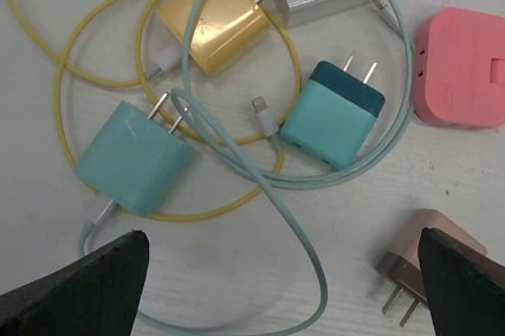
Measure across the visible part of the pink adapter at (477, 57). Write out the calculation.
Actual size ≈ 6.4 cm
Endpoints: (471, 127), (481, 13)
Apparent size = √((481 − 471)² + (127 − 13)²) = 114 px
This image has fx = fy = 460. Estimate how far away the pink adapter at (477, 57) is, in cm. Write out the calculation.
Distance = focal length × actual size / apparent size = 460 × 6.4 / 114 = 25.8 cm
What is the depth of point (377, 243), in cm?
26.1
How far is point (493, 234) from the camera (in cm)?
27.1
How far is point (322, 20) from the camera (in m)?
0.263
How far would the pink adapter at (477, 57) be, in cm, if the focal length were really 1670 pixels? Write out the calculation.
Distance = focal length × actual size / apparent size = 1670 × 6.4 / 114 = 93.8 cm
